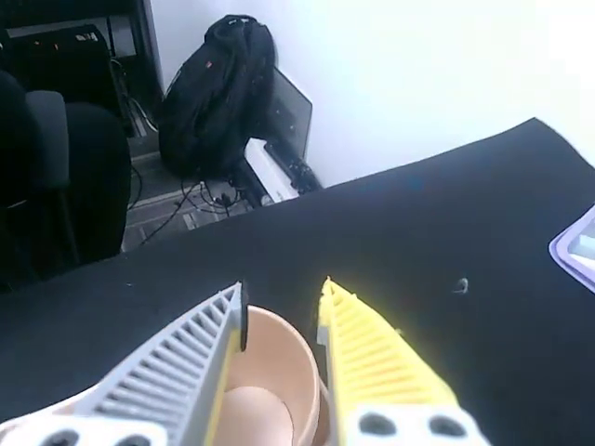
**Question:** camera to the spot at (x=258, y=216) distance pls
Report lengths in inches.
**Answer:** 19.5 inches

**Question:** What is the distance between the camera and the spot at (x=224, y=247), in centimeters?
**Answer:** 46.4 centimeters

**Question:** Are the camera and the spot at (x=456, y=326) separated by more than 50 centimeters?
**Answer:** no

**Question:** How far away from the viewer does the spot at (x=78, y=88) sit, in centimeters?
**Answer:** 130.6 centimeters

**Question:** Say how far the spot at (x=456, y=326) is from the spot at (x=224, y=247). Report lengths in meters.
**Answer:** 0.248 meters

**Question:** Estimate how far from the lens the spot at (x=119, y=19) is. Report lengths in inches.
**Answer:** 54.1 inches

